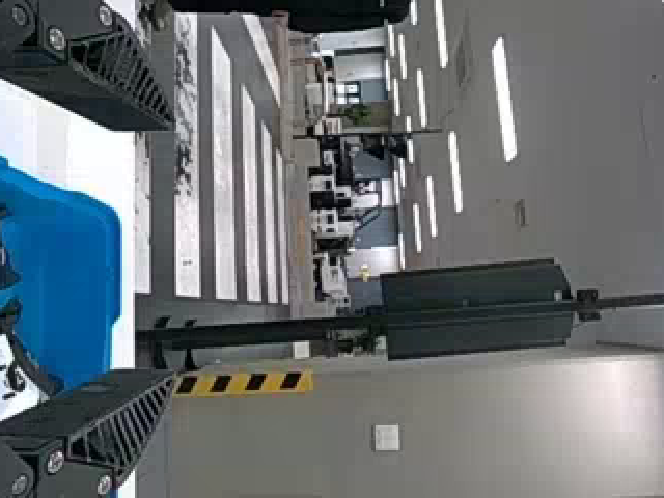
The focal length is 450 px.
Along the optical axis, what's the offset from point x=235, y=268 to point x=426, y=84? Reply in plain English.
Along the viewing axis, point x=426, y=84 lies beyond point x=235, y=268 by 9.1 ft.

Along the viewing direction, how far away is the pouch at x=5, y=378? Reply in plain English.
The picture puts the pouch at x=5, y=378 at a depth of 1.1 ft.

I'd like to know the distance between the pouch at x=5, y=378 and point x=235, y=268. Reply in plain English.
Straight-line distance, the pouch at x=5, y=378 to point x=235, y=268: 12.2 ft.

